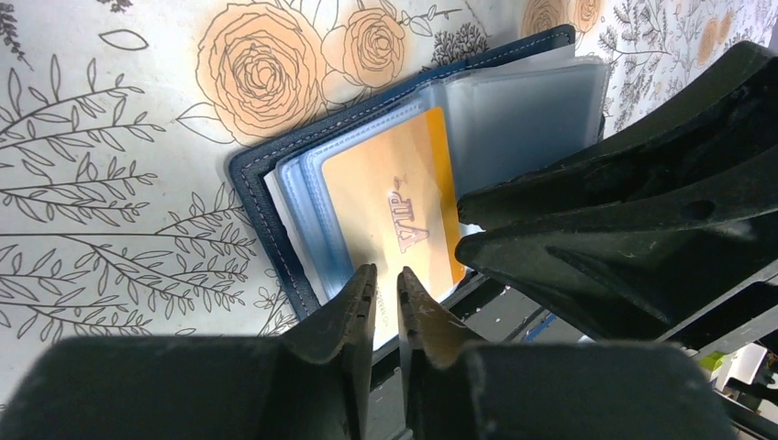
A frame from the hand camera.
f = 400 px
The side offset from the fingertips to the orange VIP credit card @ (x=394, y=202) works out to 0.004 metres right.
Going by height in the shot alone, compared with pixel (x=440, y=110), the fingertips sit lower.
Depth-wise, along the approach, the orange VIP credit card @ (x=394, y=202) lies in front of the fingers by 0.020 metres.
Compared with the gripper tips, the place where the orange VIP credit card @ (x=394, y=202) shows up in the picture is higher.
